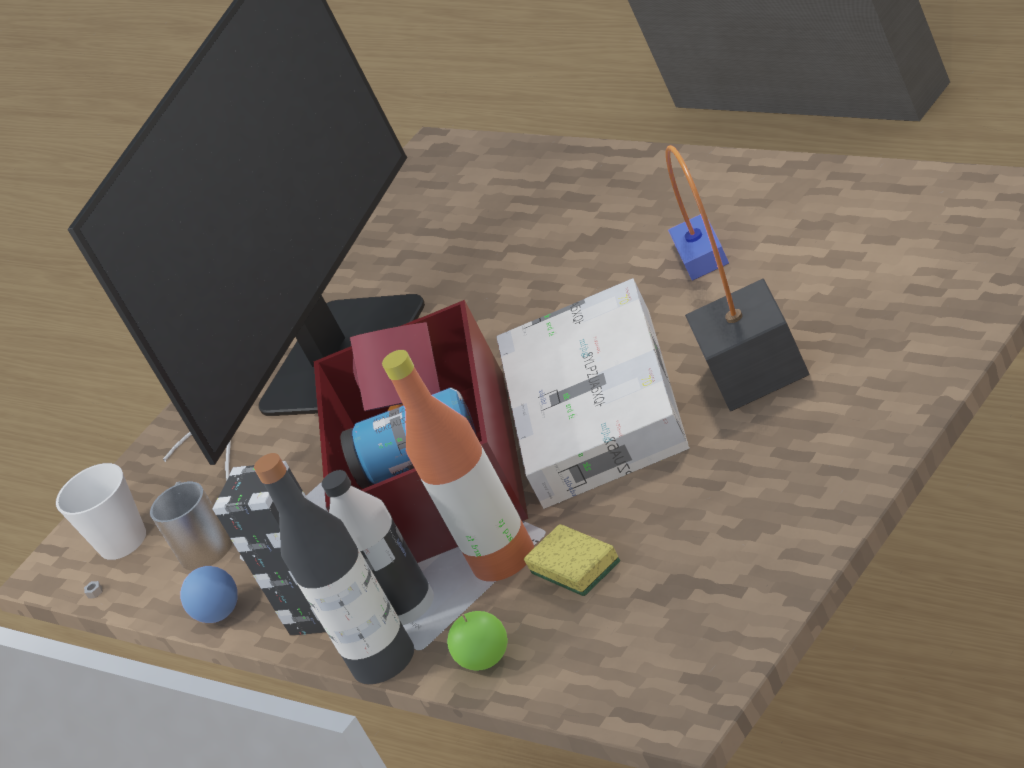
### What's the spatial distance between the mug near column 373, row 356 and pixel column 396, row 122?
about 7.2 ft

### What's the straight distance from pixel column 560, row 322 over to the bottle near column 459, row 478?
about 1.3 ft

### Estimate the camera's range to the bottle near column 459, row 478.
about 10.9 ft

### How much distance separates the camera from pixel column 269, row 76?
about 12.4 ft

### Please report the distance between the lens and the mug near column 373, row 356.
about 11.5 ft

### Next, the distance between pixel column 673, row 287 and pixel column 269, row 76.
about 1.9 ft

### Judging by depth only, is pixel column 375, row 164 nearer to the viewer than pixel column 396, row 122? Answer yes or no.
yes

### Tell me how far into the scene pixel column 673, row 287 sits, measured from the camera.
about 12.2 ft

